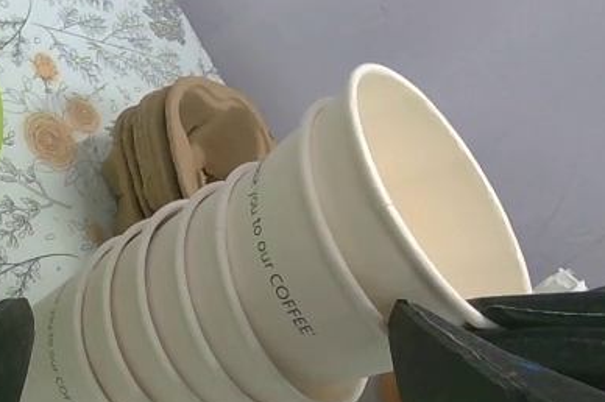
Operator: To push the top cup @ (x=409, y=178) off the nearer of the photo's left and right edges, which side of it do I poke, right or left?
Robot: Left.
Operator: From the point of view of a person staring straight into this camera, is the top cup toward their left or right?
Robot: Left.
